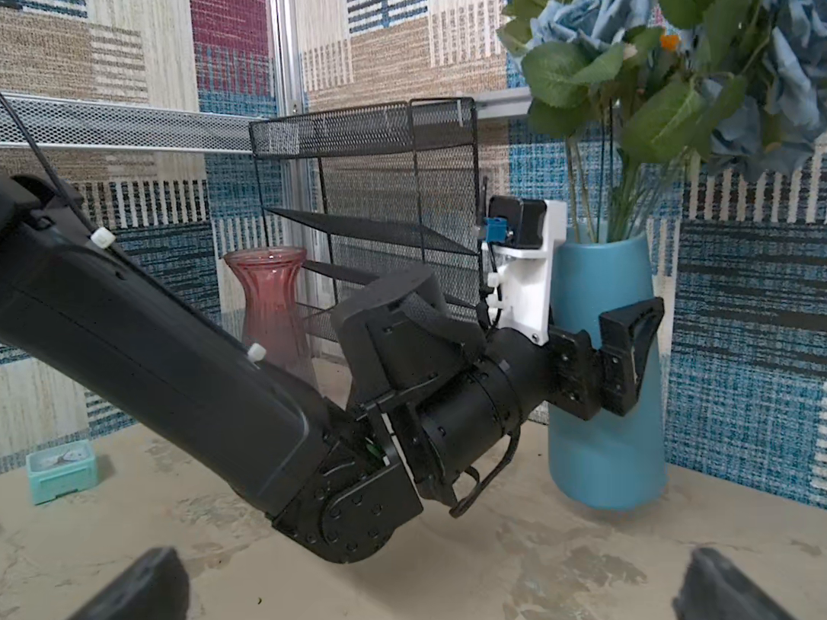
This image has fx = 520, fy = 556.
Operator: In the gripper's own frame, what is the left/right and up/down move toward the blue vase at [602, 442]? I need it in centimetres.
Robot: 14.1 centimetres to the right, then 20.1 centimetres down
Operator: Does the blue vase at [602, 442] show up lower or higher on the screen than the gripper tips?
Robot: higher
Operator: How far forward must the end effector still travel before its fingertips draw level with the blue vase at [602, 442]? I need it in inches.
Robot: 10.1 inches
